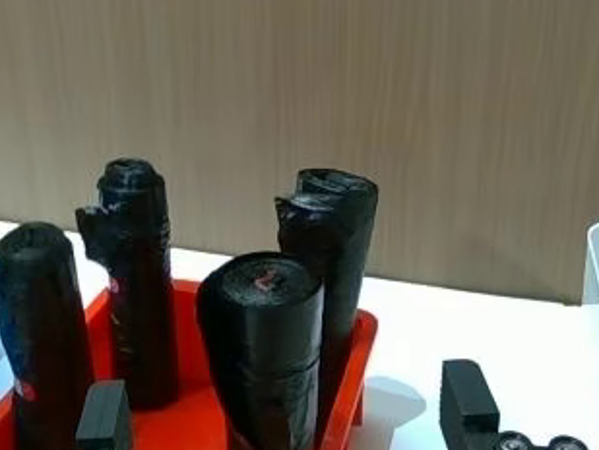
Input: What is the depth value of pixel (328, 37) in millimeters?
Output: 579 mm.
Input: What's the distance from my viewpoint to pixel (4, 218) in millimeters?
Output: 745 mm.
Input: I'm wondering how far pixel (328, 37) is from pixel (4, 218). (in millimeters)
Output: 380 mm.
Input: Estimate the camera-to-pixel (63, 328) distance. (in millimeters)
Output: 362 mm.
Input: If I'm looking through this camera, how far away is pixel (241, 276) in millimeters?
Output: 333 mm.
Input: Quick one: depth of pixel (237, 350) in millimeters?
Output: 322 mm.
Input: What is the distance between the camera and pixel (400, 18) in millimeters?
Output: 557 mm.
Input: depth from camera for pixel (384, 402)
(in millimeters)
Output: 517 mm.
